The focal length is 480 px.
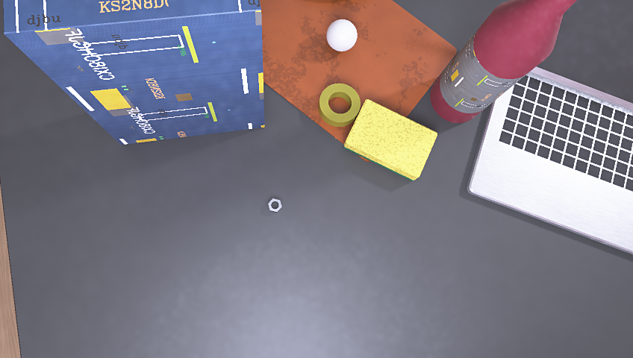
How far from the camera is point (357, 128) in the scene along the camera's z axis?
2.090 ft

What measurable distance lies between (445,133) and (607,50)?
0.244 m

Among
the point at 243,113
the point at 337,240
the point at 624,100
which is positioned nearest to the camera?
the point at 243,113

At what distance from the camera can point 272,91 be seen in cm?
66.7

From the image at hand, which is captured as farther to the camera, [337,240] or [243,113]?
[337,240]

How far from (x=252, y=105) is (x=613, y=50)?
496 millimetres

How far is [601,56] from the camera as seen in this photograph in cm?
66.2

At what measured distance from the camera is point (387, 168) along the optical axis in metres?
0.651

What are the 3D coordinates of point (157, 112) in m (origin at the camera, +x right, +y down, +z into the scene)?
(-0.179, -0.075, 0.542)

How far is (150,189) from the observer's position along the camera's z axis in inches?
24.47

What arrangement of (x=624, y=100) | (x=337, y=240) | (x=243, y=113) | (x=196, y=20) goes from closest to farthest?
1. (x=196, y=20)
2. (x=243, y=113)
3. (x=337, y=240)
4. (x=624, y=100)

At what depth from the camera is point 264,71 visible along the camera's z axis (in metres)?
0.670

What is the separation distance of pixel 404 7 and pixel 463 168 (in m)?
0.256

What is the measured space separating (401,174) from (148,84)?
0.344m

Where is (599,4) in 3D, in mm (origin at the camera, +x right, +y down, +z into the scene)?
(367, -226, 622)

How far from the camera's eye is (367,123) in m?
0.640

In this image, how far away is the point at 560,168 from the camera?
670mm

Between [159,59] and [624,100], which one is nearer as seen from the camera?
[159,59]

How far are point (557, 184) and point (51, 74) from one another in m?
0.625

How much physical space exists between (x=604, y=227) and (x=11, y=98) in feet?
2.667

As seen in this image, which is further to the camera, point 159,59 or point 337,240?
point 337,240

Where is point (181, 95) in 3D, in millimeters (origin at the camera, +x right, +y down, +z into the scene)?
(-143, -88, 509)

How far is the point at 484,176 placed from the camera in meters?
0.657
